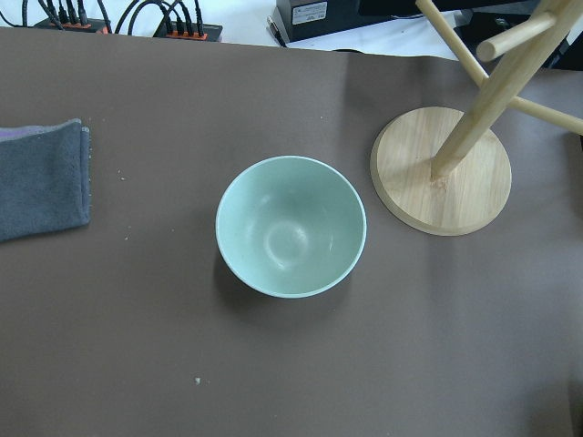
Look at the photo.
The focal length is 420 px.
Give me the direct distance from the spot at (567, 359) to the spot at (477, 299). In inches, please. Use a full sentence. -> Between the spot at (567, 359) and the spot at (477, 299), the distance is 3.8 inches.
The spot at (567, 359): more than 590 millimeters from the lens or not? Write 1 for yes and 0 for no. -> 0
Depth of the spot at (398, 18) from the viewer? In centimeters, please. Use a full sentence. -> The z-distance from the camera to the spot at (398, 18) is 65.9 centimeters.
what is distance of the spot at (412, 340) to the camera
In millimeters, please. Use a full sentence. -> From where the picture was taken, the spot at (412, 340) is about 395 millimeters away.
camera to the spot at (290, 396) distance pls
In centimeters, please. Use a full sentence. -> Along the camera's viewing axis, the spot at (290, 396) is 37.6 centimeters out.
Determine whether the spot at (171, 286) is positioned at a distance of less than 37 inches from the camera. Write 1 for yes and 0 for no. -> 1
